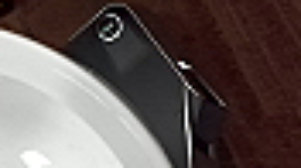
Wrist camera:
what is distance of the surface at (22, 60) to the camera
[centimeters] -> The camera is separated from the surface at (22, 60) by 15.5 centimeters.
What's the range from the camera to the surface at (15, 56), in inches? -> The surface at (15, 56) sits 6.1 inches from the camera.
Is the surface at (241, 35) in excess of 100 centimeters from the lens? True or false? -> false
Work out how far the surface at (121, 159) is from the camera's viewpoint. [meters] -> The surface at (121, 159) has a depth from the camera of 0.161 meters.
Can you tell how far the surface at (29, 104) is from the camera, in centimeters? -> The surface at (29, 104) has a depth from the camera of 16.3 centimeters.
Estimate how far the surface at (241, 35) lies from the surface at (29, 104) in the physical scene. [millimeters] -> The distance separating the surface at (29, 104) and the surface at (241, 35) is roughly 736 millimeters.
